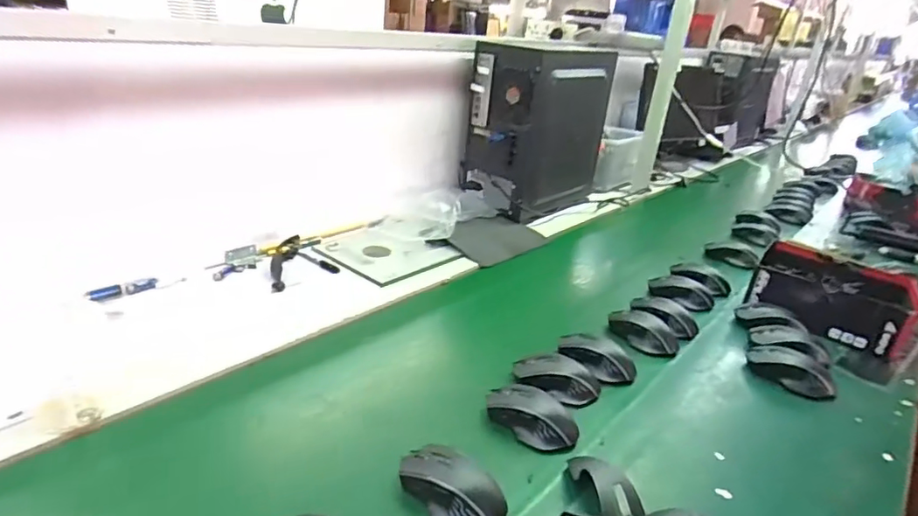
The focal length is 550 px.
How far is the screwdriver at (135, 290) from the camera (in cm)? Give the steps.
Opposite edges: (86, 299), (184, 277)
Actual size parallel to the image plane ≈ 15.9 cm
Apparent size = √((184 − 86)² + (299 − 277)²) = 100 px
Depth = focal length × actual size / apparent size = 550 × 15.9 / 100 = 87.5 cm
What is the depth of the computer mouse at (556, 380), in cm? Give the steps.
Opposite edges: (516, 362), (597, 399)
Actual size parallel to the image plane ≈ 12.1 cm
Apparent size = √((597 − 516)² + (399 − 362)²) = 89 px
Depth = focal length × actual size / apparent size = 550 × 12.1 / 89 = 74.8 cm
